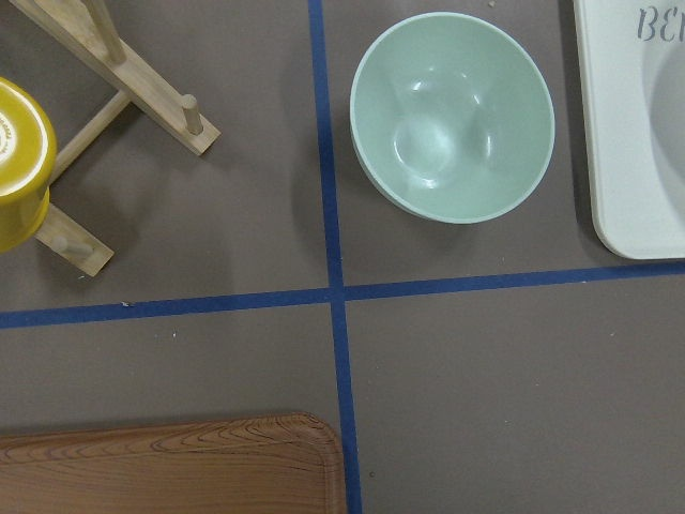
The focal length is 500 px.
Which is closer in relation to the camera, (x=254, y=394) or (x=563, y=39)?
(x=254, y=394)

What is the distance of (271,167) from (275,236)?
4.7 centimetres

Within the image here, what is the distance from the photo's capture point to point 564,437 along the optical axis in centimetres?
36.5

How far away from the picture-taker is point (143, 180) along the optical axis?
326 mm

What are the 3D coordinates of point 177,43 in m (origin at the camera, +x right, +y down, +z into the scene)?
(-0.112, -0.146, 0.336)

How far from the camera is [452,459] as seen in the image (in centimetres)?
34.9

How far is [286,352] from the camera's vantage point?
0.334 meters

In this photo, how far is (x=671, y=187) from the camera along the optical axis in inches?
15.51

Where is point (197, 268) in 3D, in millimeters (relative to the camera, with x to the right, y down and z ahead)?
(-96, 6, 328)

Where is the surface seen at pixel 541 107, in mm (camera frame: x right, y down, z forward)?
(128, -98, 320)

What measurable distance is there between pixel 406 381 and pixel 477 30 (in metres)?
0.237

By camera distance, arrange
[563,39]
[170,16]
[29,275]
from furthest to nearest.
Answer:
1. [563,39]
2. [170,16]
3. [29,275]

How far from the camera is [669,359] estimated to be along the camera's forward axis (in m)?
0.387

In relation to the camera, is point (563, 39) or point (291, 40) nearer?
point (291, 40)

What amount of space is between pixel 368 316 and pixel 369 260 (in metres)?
0.039

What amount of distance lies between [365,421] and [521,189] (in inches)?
7.30

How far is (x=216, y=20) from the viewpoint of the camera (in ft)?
1.123

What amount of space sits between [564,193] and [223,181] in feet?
0.834

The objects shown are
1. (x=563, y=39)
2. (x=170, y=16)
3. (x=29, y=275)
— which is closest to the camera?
(x=29, y=275)

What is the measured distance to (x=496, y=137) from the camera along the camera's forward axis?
341 millimetres

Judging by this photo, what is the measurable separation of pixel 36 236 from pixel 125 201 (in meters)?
0.056

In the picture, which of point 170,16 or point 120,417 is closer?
point 120,417

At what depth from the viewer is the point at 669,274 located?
392 mm
